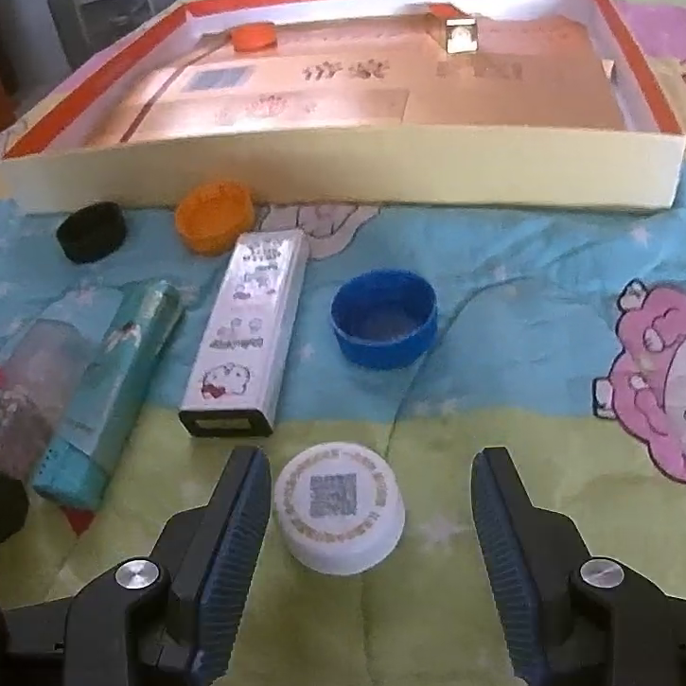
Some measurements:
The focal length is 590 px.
- Viewed in portrait after an anticlockwise quarter-turn, does the QR code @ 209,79 lie toward the top or bottom?
- bottom
- Using pixel coordinates with the origin at the top-left corner, does the white cap @ 341,514 have a larger x value than the QR code?
- yes
- If the two objects were slid sideways until they lined up along the camera's line of sight, which would block the other from view, the white cap @ 341,514 or the QR code?
- the white cap
